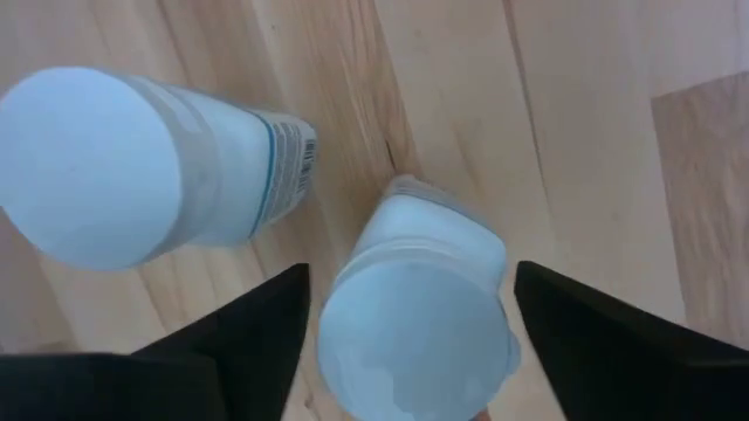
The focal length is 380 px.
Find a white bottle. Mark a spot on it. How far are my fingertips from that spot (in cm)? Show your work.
Where the fingertips would meet: pixel (413, 280), depth ≈ 11.0 cm
White bottle: pixel (419, 351), depth ≈ 7.2 cm
Ahead = object depth − fingertip depth = 7.2 − 11.0 = -3.8 cm
Right of the fingertips ≈ -0.2 cm
Down from the fingertips ≈ 0.7 cm
Distance = √(ahead² + right² + down²) = √((-3.8)² + (-0.2)² + 0.7²) = 3.9 cm
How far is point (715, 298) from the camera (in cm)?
15.1
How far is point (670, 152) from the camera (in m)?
0.141
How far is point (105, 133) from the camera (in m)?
0.069
